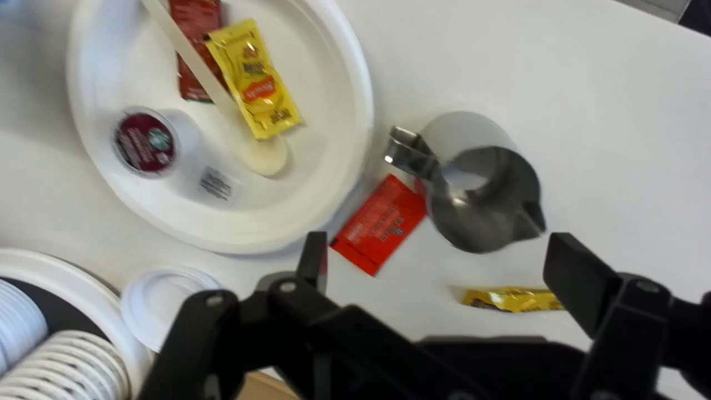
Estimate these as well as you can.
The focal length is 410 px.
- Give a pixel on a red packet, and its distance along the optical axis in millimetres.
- (380, 224), 342 mm
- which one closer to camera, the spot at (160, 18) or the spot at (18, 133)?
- the spot at (160, 18)
